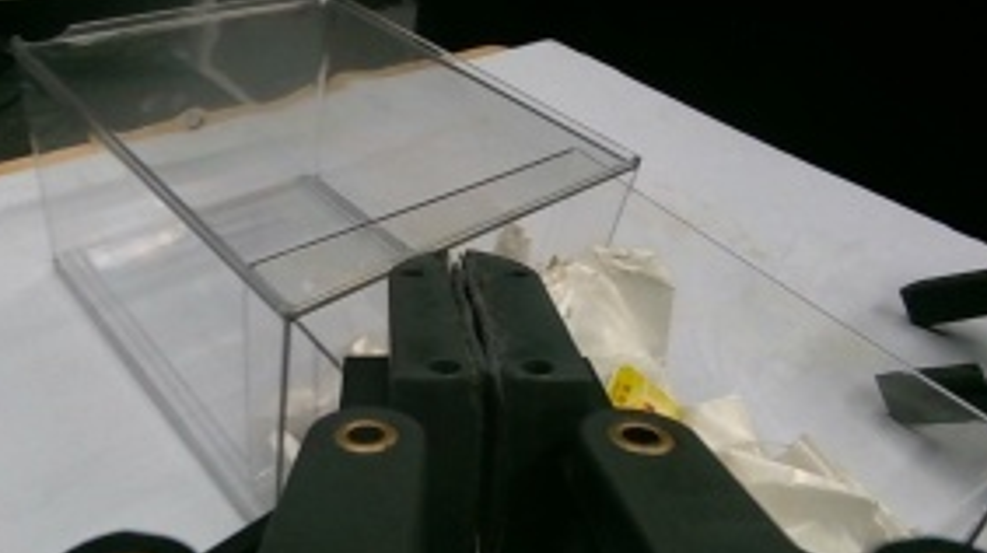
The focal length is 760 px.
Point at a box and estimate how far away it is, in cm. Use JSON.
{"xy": [274, 148], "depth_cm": 40.6}
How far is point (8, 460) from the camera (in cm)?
27.3
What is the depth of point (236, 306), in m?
0.21
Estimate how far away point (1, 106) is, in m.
1.70
